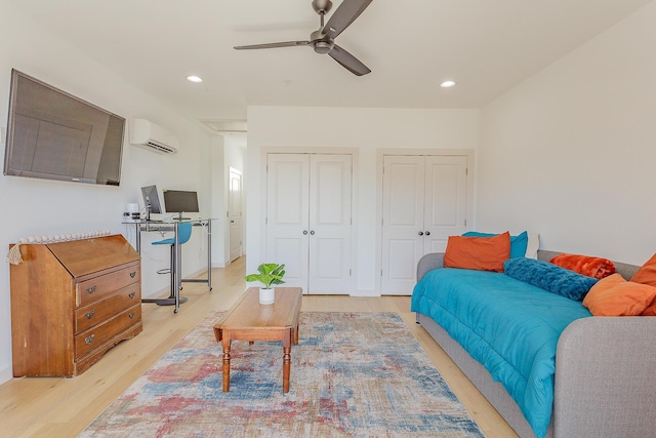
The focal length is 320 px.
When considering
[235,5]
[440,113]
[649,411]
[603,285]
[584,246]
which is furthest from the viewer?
[440,113]

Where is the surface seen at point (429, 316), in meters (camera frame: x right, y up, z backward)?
(0.93, -0.89, -2.93)

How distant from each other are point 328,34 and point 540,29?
166 cm

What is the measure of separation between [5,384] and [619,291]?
3.73 meters

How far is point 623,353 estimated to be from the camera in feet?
4.49

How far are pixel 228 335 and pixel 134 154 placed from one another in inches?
113

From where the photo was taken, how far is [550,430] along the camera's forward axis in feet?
4.75

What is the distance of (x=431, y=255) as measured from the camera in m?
3.35

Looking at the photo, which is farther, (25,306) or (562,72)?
(562,72)

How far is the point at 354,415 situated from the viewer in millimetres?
1870

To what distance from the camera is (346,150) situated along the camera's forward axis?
4430 millimetres

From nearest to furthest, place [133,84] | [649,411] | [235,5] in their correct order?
[649,411], [235,5], [133,84]

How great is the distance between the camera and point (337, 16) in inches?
71.7

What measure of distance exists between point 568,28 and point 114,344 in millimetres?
4330

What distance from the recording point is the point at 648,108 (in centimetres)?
213

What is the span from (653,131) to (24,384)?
4493mm

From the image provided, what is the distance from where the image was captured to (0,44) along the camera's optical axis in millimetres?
2160

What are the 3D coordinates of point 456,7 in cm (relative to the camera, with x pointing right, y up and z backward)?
(86, 142, -216)

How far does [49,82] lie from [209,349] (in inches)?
99.1

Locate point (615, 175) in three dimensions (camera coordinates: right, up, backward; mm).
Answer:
(2099, 314, -2354)

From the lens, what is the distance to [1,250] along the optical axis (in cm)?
217

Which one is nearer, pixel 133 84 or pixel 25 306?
pixel 25 306
